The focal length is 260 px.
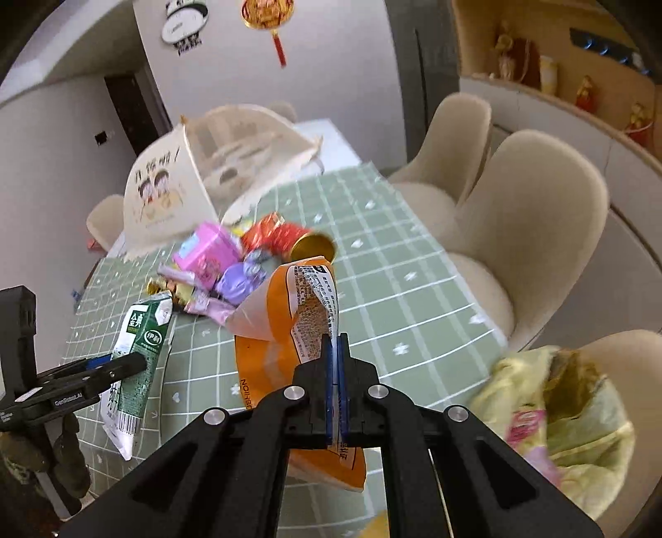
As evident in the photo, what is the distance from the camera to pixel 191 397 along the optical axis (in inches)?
10.64

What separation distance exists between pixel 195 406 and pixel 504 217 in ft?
2.55

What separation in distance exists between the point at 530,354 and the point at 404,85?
6.405ft

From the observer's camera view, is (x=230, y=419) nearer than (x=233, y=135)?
Yes

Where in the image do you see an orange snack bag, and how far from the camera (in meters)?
(286, 327), 0.137 meters

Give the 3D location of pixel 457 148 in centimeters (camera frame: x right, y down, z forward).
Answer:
(47.7, -49.1, 78.8)

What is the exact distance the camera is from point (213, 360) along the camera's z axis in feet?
1.00

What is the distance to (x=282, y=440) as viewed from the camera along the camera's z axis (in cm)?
6.0

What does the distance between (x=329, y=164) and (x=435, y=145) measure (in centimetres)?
59.4

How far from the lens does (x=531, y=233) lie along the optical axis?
476mm

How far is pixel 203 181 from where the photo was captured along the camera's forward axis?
611mm

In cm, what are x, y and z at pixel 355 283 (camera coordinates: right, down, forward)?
(3.2, 0.7, 34.3)

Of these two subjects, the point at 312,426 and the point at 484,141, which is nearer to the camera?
the point at 312,426

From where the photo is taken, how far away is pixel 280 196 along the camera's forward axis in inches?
21.71

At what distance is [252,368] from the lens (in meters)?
0.15

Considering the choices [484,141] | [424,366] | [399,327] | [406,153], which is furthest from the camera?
[406,153]

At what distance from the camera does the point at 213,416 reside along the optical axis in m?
0.07

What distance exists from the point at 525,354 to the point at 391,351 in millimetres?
150
